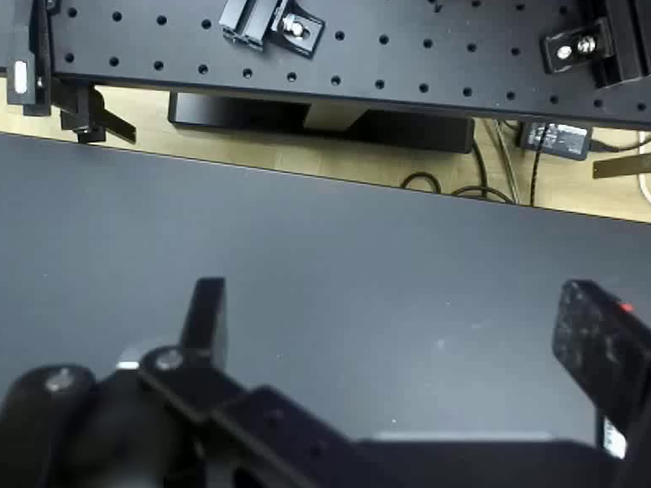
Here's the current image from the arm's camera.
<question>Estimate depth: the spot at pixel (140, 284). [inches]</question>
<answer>around 19.1 inches</answer>
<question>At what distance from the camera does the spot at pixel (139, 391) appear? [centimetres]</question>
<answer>around 11.0 centimetres</answer>
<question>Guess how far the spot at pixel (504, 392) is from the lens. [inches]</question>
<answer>around 20.4 inches</answer>
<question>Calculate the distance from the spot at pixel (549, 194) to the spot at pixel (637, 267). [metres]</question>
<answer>around 0.926 metres</answer>
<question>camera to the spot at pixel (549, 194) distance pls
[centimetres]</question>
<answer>around 140.5 centimetres</answer>
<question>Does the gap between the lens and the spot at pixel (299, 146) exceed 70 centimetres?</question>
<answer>yes</answer>
